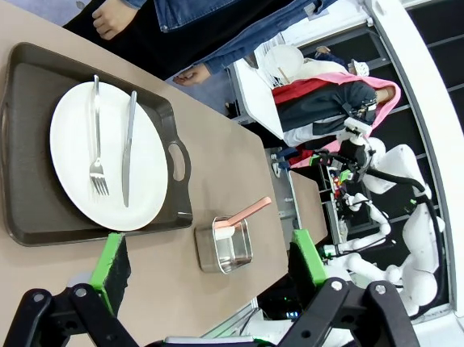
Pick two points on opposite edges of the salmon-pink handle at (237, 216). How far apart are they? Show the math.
Real span ≈ 13.7 cm
Edge pixels: (215, 228), (271, 199)
Span in pixels = √((271 - 215)² + (228 - 199)²) = 63 px
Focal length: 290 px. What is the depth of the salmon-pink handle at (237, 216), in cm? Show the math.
Distance from the camera = focal length · real span / span in pixels = 290 · 13.7 / 63 = 63.1 cm
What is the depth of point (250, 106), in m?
1.329
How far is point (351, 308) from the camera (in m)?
0.090
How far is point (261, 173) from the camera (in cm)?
114.6
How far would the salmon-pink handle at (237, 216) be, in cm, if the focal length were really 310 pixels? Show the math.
Distance from the camera = focal length · real span / span in pixels = 310 · 13.7 / 63 = 67.4 cm
